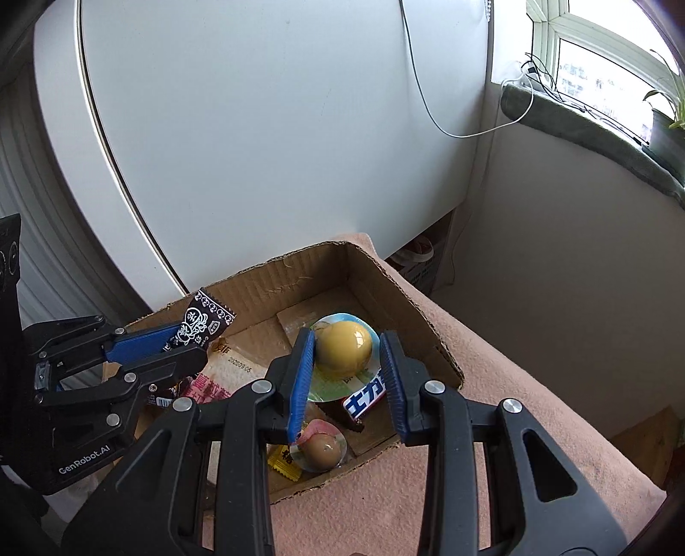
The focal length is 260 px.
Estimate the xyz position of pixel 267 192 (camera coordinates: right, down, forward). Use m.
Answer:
(-0.077, -0.078, 0.248)

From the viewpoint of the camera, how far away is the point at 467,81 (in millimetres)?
350

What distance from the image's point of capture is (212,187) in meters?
0.203

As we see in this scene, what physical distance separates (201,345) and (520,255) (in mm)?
665

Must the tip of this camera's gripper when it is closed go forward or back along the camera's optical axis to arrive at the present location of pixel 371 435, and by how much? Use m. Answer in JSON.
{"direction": "forward", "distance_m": 0.041}

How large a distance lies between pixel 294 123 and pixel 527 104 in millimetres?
459

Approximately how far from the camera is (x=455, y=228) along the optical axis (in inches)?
26.89

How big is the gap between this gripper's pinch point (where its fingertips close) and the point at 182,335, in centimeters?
9.6

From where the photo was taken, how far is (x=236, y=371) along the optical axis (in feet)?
0.563

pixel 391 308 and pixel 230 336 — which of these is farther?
pixel 230 336

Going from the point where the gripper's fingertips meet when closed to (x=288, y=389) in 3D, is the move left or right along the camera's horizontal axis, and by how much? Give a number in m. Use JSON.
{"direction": "left", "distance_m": 0.019}

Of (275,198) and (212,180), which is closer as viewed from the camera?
(212,180)

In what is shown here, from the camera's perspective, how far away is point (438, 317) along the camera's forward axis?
0.788 ft

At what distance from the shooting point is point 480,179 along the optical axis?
0.545m

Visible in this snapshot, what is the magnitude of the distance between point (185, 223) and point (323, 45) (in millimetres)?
211

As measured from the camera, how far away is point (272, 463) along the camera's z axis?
0.152m

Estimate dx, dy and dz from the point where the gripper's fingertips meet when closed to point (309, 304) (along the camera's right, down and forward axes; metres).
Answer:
(-0.035, -0.003, 0.127)

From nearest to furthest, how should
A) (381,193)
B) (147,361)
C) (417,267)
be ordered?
(147,361)
(381,193)
(417,267)

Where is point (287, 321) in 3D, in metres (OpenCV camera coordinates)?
(-0.054, 0.049, 0.243)

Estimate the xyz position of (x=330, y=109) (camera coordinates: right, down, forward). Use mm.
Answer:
(-15, -166, 236)

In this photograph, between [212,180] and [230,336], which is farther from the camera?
[230,336]

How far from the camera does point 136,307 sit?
19.7 centimetres

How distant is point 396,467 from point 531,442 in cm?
14.6

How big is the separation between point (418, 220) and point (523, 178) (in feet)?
0.869

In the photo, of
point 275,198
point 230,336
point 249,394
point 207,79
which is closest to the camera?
point 249,394

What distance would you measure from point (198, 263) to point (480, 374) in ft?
0.933

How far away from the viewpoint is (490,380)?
0.192 metres
